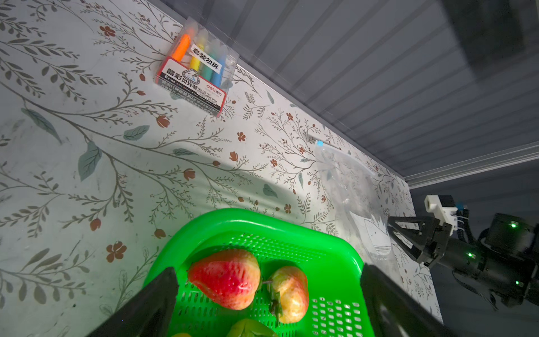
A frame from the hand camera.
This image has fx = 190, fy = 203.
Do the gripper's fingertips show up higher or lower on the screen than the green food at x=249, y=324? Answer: The gripper's fingertips are higher in the photo.
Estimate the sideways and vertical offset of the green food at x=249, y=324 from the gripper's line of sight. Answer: Shift it 1.9 cm to the left and 13.2 cm down.
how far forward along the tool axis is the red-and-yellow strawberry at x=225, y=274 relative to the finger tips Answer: Something like 6.1 cm.
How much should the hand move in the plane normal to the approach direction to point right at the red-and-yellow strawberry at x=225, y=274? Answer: To center the red-and-yellow strawberry at x=225, y=274 on the tool axis, the gripper moves 4.1 cm to the left and 8.1 cm down.
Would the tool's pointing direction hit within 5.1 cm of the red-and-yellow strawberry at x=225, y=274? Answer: no
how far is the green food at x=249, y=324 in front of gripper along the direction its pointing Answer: About 4.5 cm along the axis.
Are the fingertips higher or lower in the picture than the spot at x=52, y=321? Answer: The fingertips are higher in the picture.
